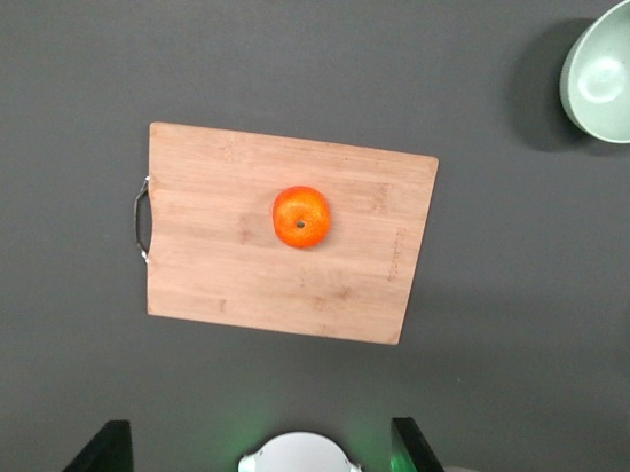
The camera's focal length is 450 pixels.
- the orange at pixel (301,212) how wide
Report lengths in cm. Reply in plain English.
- The width across the orange at pixel (301,212) works out to 6.2 centimetres.
